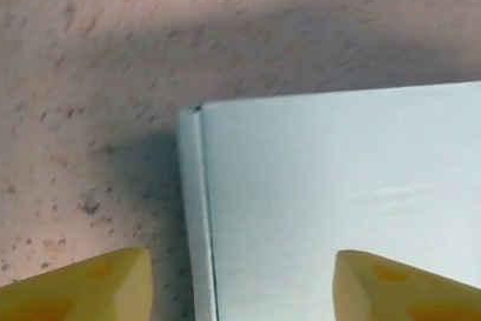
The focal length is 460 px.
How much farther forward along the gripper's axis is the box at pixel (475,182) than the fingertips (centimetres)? 5.3 cm
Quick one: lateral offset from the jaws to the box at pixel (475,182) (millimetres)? right by 75 mm
